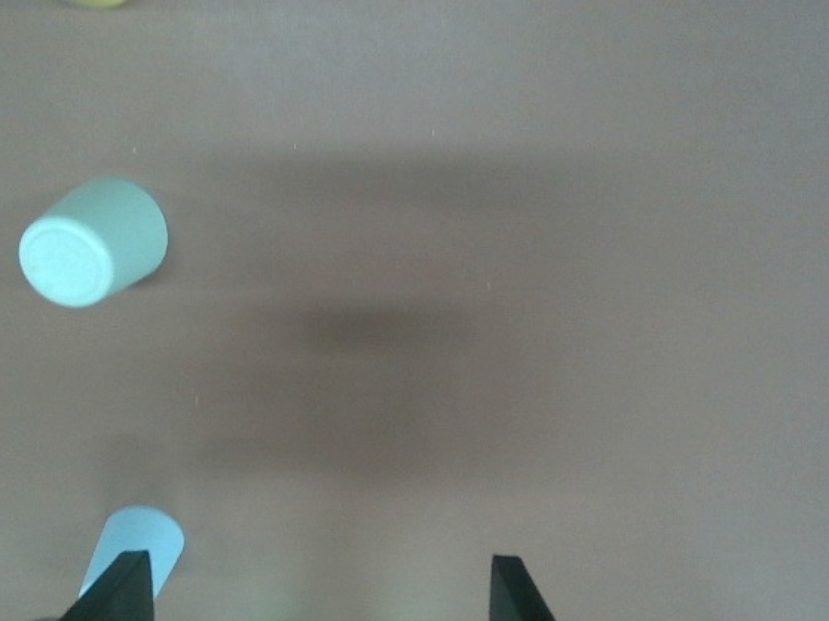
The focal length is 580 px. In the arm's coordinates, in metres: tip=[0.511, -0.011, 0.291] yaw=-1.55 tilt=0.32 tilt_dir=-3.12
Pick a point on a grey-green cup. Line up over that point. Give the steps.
Grey-green cup: at (91, 242)
Spot straight below the gripper: (345, 275)
Error right in the image: about -0.146 m
Error up in the image: about 0.046 m
Image right, in the arm's axes = (cos(yaw), sin(yaw)) = (cos(-1.55), sin(-1.55)) = (0.021, -1.000)
Image up, in the arm's axes = (-sin(yaw), cos(yaw)) = (1.000, 0.021)
Move = error right * image right + error up * image up = -0.146 * (0.021, -1.000) + 0.046 * (1.000, 0.021) = (0.043, 0.147) m
Target = tip + move = (0.511, -0.011) + (0.043, 0.147) = (0.554, 0.136) m
Distance to move = sqrt(0.043^2 + 0.147^2) = 0.153 m
Already lined up (within 0.02 m)? 0.153 >= 0.02, so no
